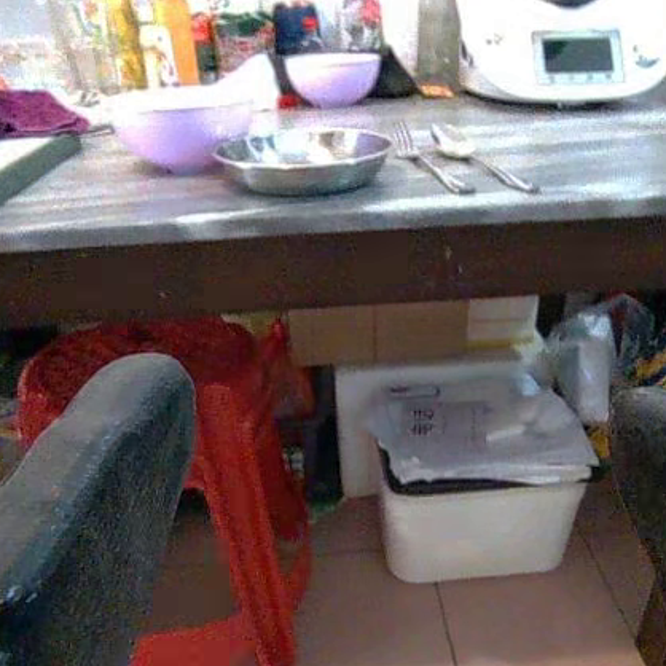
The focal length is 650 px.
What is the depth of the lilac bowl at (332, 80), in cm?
93.7
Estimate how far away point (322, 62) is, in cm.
89.1
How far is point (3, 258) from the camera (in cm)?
50.5
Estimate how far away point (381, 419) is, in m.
1.040
